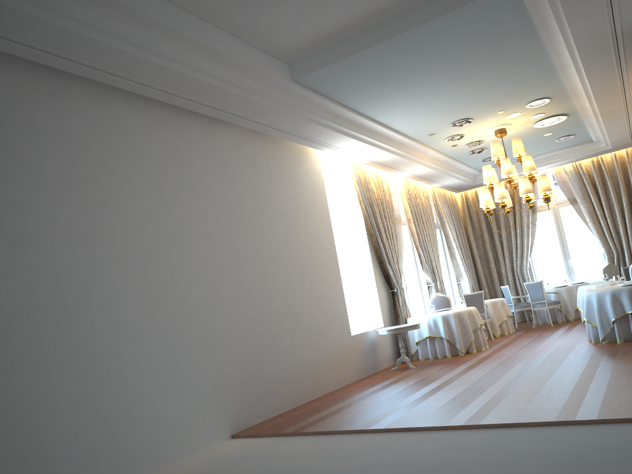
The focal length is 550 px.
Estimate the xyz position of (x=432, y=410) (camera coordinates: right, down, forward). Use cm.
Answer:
(129, 192, 606)

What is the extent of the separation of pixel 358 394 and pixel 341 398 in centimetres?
26

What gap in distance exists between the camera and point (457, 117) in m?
10.0

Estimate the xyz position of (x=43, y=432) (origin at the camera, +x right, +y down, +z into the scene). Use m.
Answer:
(-2.35, 1.69, 4.72)

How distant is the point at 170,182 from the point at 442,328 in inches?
243

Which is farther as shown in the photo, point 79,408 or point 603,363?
point 603,363

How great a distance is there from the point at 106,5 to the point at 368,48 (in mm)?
3103

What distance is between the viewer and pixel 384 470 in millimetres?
4344

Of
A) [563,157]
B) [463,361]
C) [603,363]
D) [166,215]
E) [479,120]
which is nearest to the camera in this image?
[166,215]

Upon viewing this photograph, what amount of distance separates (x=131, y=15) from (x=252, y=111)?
8.03 feet

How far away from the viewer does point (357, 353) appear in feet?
31.8

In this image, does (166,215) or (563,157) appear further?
(563,157)

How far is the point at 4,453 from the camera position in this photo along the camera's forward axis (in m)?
4.42

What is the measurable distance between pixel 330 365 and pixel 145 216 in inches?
162

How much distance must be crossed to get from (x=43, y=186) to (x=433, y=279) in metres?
9.93

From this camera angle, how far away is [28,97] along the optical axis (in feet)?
17.4

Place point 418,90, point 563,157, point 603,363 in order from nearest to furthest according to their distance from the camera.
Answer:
point 603,363 → point 418,90 → point 563,157

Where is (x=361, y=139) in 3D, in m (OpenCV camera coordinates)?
(0.80, -1.71, 9.61)

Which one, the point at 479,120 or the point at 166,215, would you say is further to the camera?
the point at 479,120

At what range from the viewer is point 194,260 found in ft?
22.1

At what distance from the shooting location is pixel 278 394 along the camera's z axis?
7.55 metres

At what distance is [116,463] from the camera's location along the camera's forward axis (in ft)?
17.2

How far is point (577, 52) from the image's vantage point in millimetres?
7296
